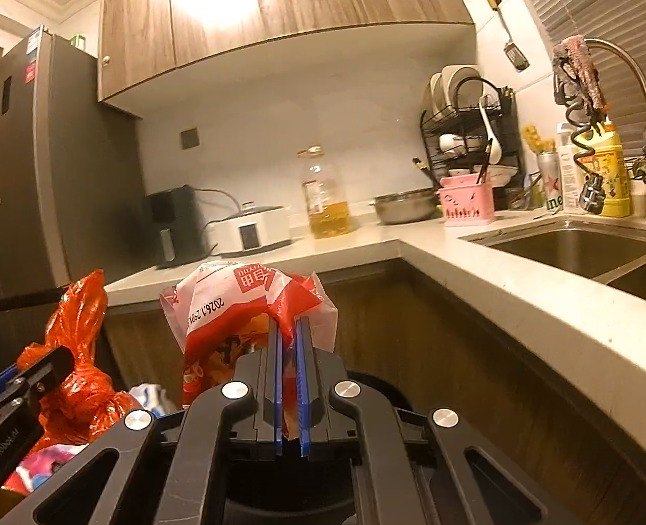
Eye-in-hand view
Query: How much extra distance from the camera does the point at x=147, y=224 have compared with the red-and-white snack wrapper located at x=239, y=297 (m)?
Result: 0.976
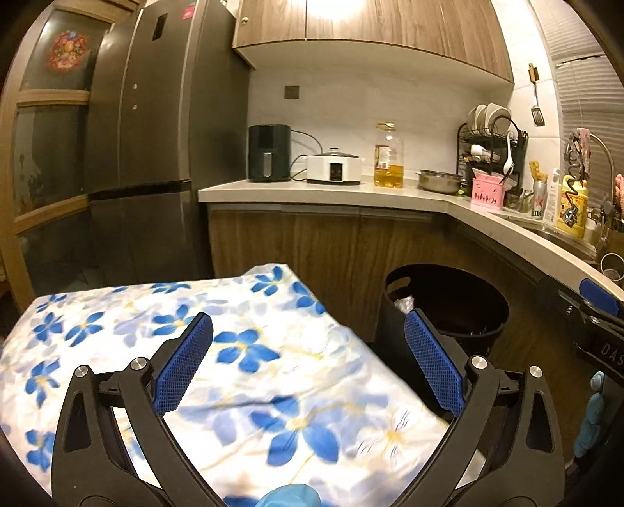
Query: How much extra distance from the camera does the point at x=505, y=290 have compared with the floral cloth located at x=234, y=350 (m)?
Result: 0.143
